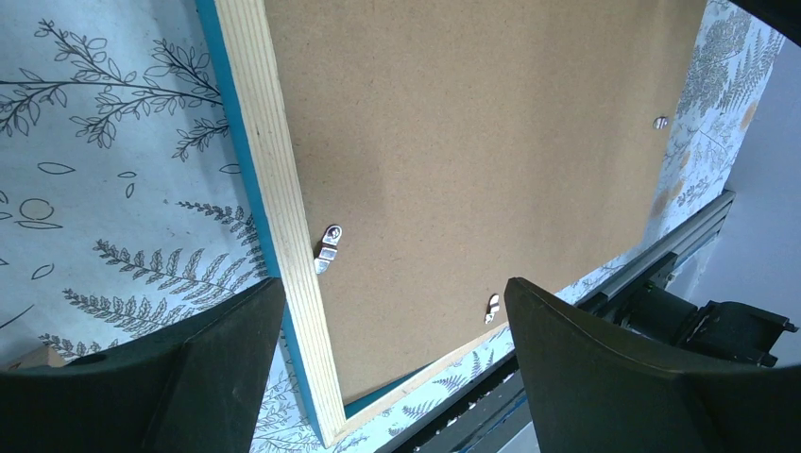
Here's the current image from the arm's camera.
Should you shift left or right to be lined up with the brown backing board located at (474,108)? Easy: right.
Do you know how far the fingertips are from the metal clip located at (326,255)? I'd put it at 4.8 centimetres.
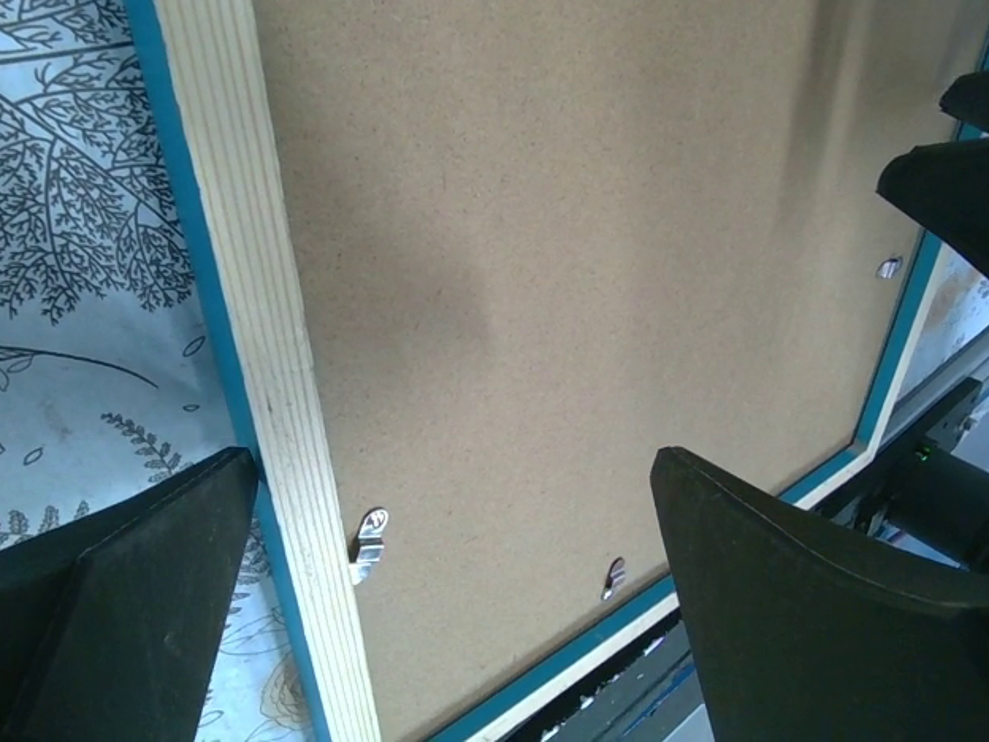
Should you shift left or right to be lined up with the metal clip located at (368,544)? Easy: left.
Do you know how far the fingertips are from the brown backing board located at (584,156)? I'd put it at 8.4 centimetres.
